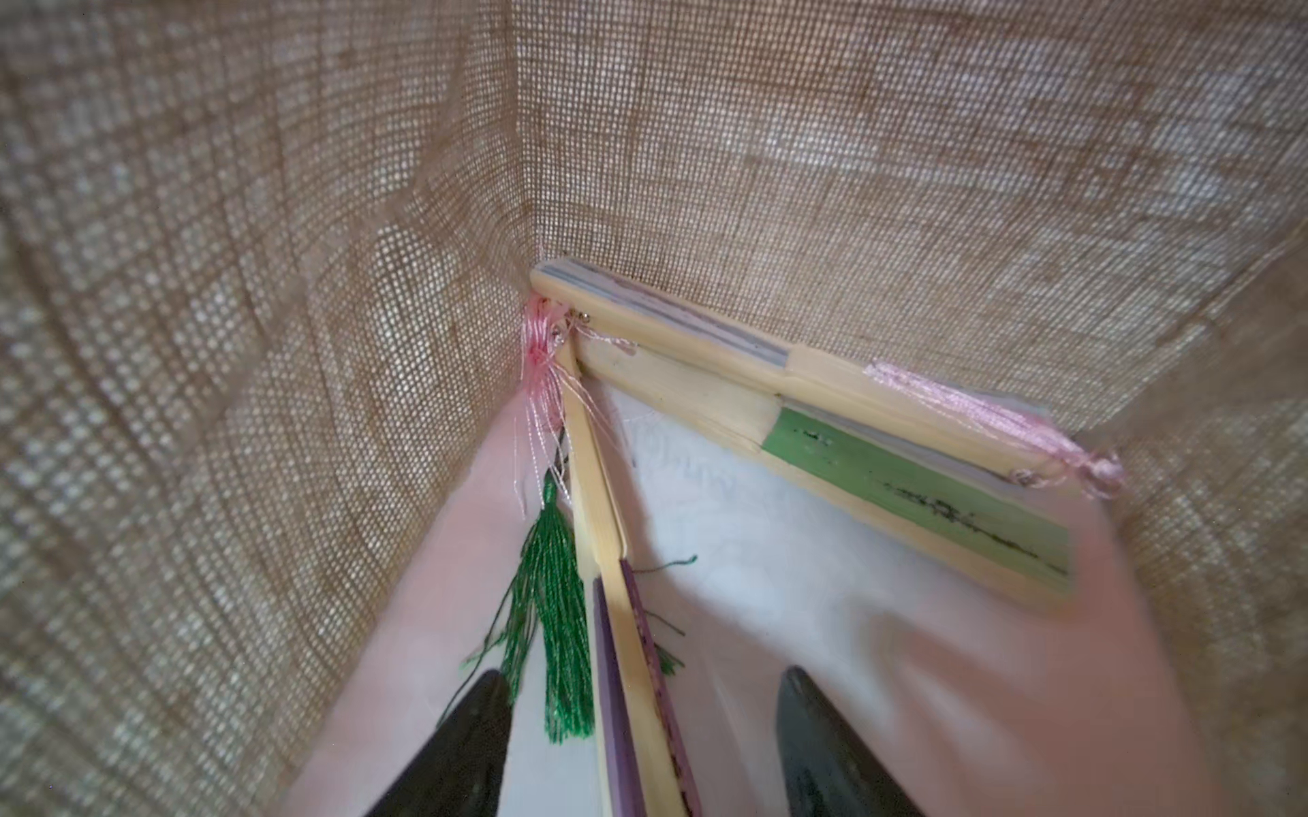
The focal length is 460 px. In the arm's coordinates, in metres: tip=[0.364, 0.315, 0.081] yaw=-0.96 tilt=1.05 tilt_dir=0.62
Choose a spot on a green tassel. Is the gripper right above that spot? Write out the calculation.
Green tassel: at (560, 621)
Going straight down, the gripper lands at: (646, 695)
Error right in the image ~ -0.029 m
Error up in the image ~ 0.023 m
Image right, in the arm's axes = (cos(yaw), sin(yaw)) = (cos(-0.96), sin(-0.96)) = (0.574, -0.819)
Image up, in the arm's axes = (-sin(yaw), cos(yaw)) = (0.819, 0.574)
Move = error right * image right + error up * image up = -0.029 * (0.574, -0.819) + 0.023 * (0.819, 0.574) = (0.002, 0.037) m
New position = tip + move = (0.364, 0.315) + (0.002, 0.037) = (0.366, 0.352) m
Length of the move = sqrt(0.002**2 + 0.037**2) = 0.037 m
Lined up (within 0.02 m)? 0.037 >= 0.02, so no
